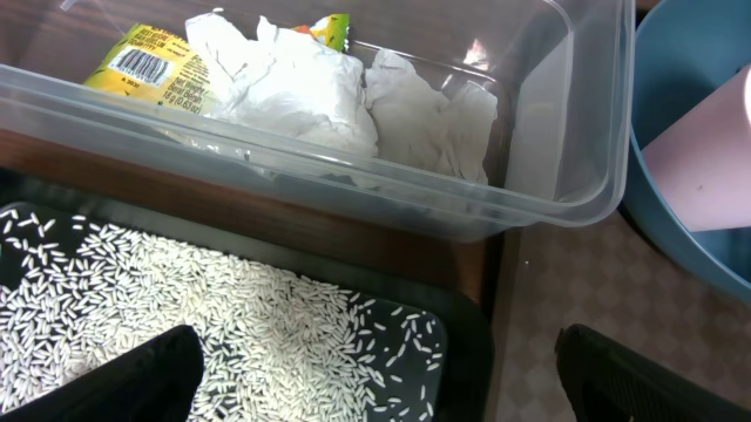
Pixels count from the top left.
Query: Which side should the gripper move toward to decrease its distance from the pink cup located at (697, 156)?
Result: right
Query: Given the blue plate located at (695, 31), is the pink cup located at (697, 156) down or up from it in the picture?
Result: down
Query: which way from the blue plate located at (695, 31) are the jaws in the image, right or left?
Result: left
